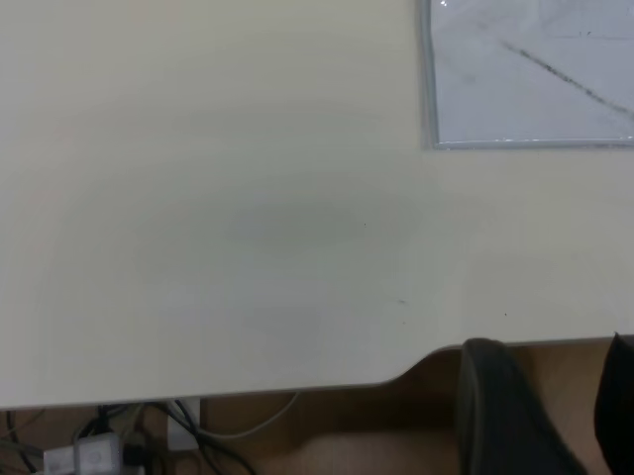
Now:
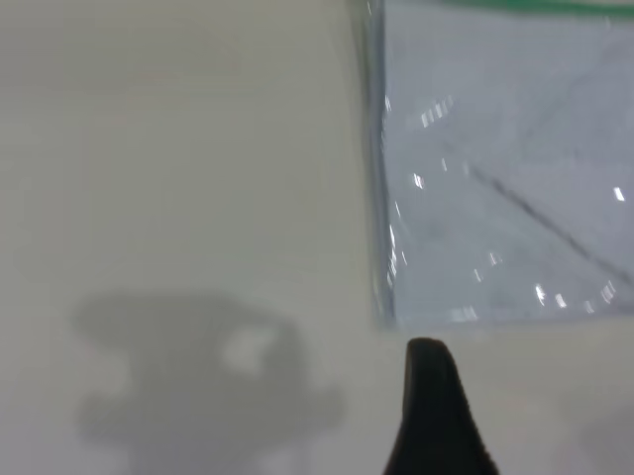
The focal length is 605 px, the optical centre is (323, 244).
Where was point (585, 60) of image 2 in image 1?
out of view
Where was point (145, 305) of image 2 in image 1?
[251, 120]
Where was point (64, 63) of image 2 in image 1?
out of view
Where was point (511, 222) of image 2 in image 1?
[536, 78]
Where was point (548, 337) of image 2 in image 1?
[570, 162]
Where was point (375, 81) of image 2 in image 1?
out of view
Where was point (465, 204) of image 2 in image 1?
[496, 64]
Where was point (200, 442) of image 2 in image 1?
[287, 213]
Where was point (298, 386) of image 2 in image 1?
[362, 182]
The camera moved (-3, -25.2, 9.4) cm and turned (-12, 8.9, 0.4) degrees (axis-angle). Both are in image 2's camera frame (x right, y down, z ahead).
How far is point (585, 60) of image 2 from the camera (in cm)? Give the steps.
Match in image 1: out of view, so can't triangulate
Depth ≈ 46.8 cm
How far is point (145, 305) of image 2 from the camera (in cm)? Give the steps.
Match in image 1: (251, 120)
Lens distortion: small
Corrected for the turn = (251, 120) rotated by (12, -8.9, -0.4) degrees = (143, -26)
Disparity in y = -26 - 305 = -331 px
Pixels from centre = -26 - 244 = -270 px
Depth = (focal length × move down - pixels from centre × move ahead) / disparity = (605 × (-25.2) - (-270) × 9.4) / (-331) = (-15246 - (-2538)) / (-331) = -12708 / (-331) = 38.4 cm
